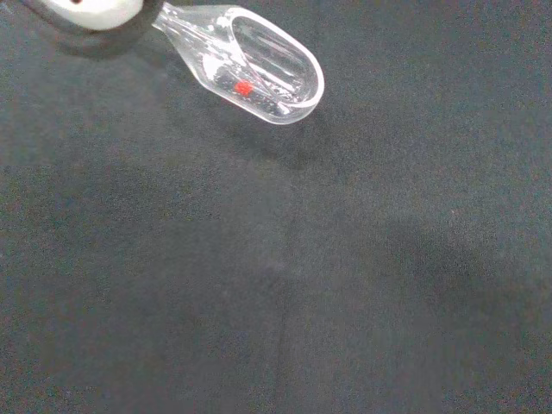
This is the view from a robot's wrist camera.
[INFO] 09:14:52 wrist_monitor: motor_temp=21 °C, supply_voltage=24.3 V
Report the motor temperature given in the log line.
The motor temperature is 21 °C.
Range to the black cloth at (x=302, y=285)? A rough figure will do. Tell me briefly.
Maybe 8 in.
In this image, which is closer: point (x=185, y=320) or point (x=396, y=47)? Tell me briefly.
Point (x=185, y=320) is closer.
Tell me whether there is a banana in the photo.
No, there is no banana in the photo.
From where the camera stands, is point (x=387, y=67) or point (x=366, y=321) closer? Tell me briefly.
It looks like point (x=366, y=321) is nearer.
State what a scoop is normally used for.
A scoop is normally used for picking up and moving small amounts of loose material.
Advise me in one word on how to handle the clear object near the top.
Gently
